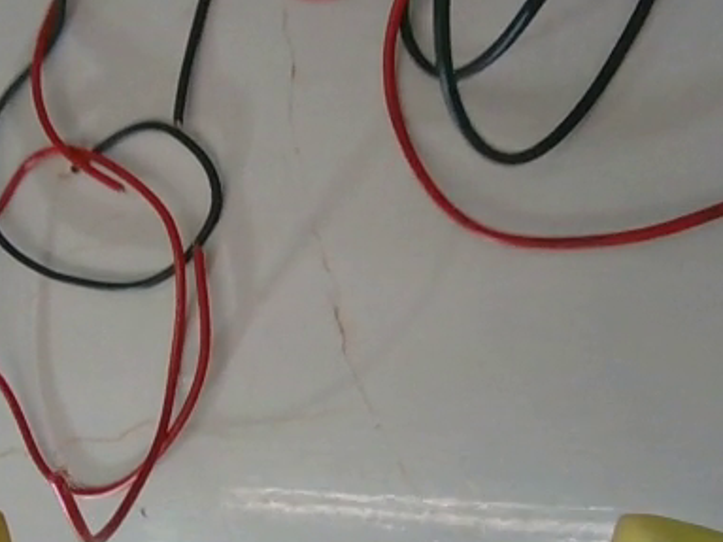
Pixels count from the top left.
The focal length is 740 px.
Q: How far back from the lens is pixel (295, 297)? [cm] Leave out the unit.
A: 22.1
Q: Tell me how far it is between pixel (378, 131) and pixel (686, 516). [cm] Leave out the unit.
A: 12.5
Q: Could you estimate how far pixel (378, 131) is from the camera? [cm] Leave out the unit.
A: 20.9
Q: Pixel (623, 327) and pixel (46, 516): which one is nearer to the camera?
A: pixel (623, 327)
Q: Work out how far pixel (51, 346) is from the camera's viewpoint. [cm] Leave out the unit.
A: 25.8
Q: How far from the camera would you say pixel (665, 541) is? [cm] Leave out the unit.
A: 8.5
Q: How far back from the lens is pixel (686, 516)? [cm] Leave out the unit.
A: 18.5
